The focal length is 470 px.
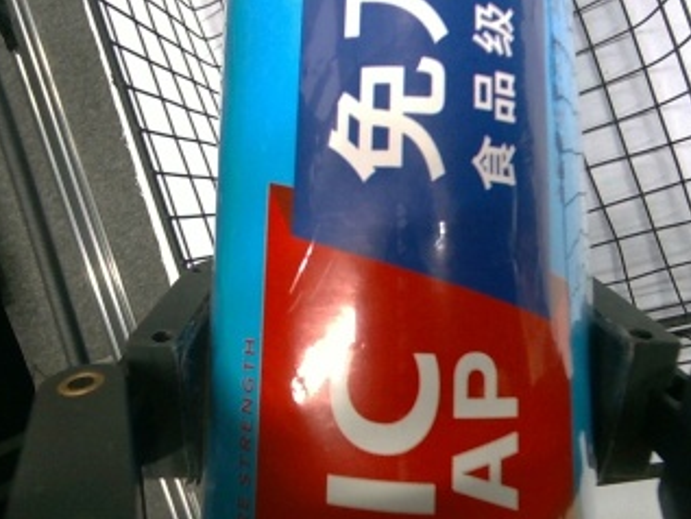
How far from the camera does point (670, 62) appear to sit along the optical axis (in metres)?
0.154

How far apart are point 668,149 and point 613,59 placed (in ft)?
0.114

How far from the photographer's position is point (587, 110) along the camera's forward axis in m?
0.165

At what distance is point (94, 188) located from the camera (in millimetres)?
998

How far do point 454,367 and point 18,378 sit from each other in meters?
1.279

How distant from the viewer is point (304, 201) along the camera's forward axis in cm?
6.0

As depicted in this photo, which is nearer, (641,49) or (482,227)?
(482,227)

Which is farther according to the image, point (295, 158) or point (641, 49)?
point (641, 49)

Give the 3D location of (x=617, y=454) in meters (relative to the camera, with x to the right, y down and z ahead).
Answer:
(0.042, 0.030, 0.074)

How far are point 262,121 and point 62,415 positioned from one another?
0.046 meters

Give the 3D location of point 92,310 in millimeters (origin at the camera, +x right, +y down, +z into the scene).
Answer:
(-565, 114, 1034)

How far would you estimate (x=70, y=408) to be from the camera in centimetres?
6.1

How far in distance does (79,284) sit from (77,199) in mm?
189

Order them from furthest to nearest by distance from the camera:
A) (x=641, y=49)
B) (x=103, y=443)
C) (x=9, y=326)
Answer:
(x=9, y=326) > (x=641, y=49) > (x=103, y=443)

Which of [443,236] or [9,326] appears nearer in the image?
[443,236]

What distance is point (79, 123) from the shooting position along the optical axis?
99.2cm

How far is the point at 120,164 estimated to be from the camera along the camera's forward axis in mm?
969

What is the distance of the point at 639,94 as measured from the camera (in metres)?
0.159

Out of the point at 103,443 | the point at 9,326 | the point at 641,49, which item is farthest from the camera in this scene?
the point at 9,326

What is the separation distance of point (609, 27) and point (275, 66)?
0.145 metres

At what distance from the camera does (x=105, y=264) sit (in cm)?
100.5

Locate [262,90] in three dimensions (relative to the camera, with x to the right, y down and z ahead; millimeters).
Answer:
(-11, -23, 63)

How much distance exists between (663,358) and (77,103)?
3.815 ft
